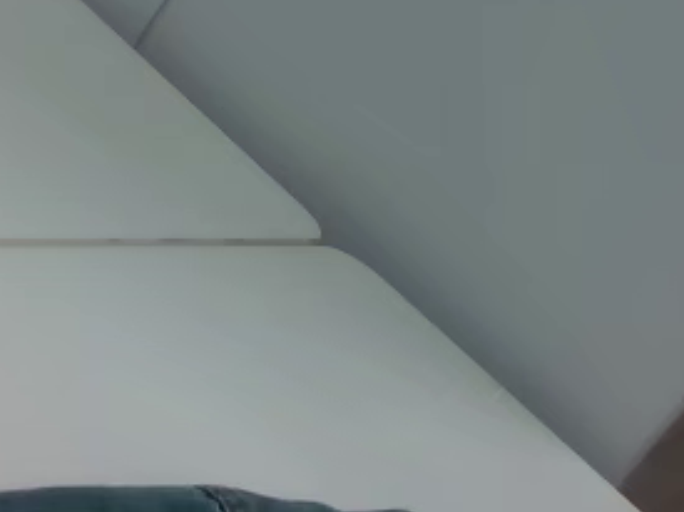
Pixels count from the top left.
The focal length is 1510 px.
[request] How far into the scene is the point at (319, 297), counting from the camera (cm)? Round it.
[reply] 73
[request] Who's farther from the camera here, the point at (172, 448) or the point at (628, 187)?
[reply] point at (628, 187)
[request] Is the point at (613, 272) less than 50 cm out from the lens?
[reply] No
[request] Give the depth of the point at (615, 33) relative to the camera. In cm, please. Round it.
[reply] 79
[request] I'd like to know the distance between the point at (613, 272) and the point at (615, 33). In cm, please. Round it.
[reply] 12
